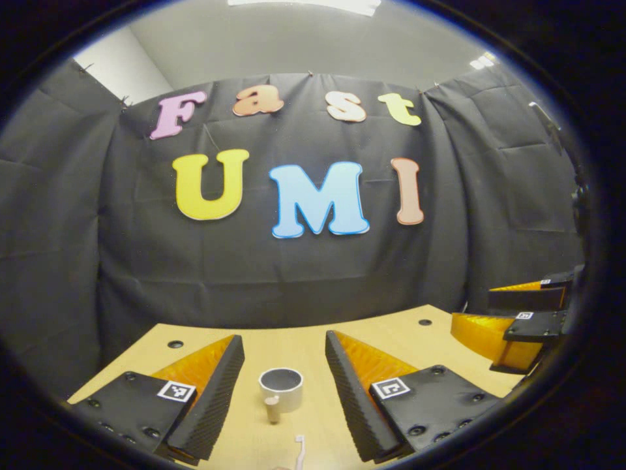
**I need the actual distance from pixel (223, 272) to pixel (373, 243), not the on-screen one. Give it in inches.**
16.5

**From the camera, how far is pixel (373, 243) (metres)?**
0.575

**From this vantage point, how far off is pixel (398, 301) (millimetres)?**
602

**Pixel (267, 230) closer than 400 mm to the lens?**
Nope.

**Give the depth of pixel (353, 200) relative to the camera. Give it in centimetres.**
53.7

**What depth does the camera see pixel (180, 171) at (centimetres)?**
46.2

